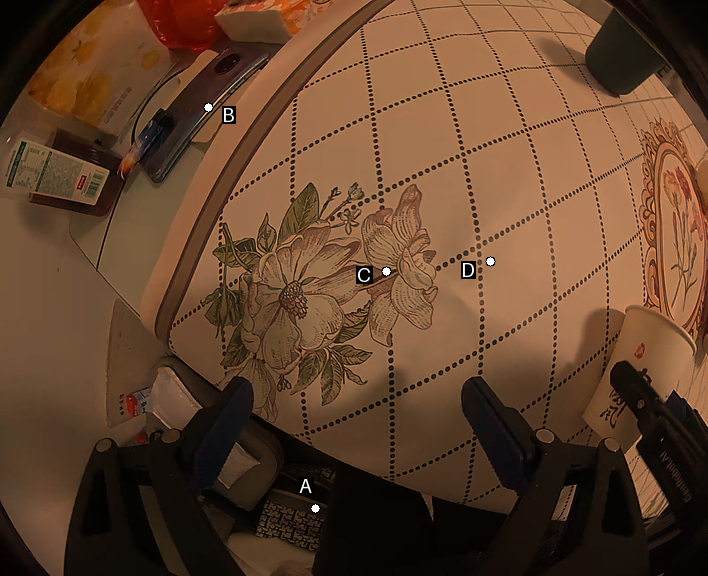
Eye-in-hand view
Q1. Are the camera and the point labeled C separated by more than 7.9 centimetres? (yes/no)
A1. Yes

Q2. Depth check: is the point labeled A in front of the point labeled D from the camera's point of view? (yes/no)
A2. No

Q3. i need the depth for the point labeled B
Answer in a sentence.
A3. Its depth is about 17.2 centimetres.

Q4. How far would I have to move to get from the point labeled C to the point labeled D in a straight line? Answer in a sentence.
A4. My estimate is 6.7 centimetres.

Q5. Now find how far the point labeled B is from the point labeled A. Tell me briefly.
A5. Straight line: 77.6 centimetres.

